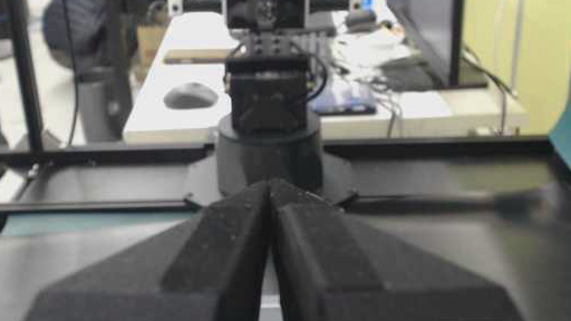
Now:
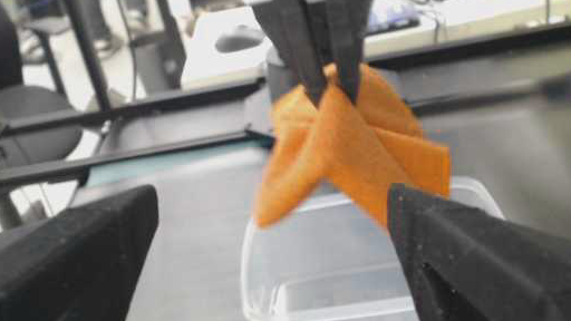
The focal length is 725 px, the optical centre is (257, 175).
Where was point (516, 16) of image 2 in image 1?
[472, 121]
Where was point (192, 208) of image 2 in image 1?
hidden
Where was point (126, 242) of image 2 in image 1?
on the gripper
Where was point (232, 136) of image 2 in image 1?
[170, 204]
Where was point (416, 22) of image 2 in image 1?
[373, 110]
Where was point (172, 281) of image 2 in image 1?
out of view
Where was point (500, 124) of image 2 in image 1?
[451, 235]
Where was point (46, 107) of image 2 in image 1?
out of view
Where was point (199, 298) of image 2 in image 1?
out of view
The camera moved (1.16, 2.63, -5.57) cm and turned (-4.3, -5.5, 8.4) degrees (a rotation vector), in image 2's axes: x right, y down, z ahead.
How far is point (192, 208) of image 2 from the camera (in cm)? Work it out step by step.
In image 1: hidden, so can't triangulate
Estimated depth ~ 75.3 cm
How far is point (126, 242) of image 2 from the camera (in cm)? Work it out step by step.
In image 1: it moves with the camera, so can't triangulate
Estimated depth ~ 13.6 cm
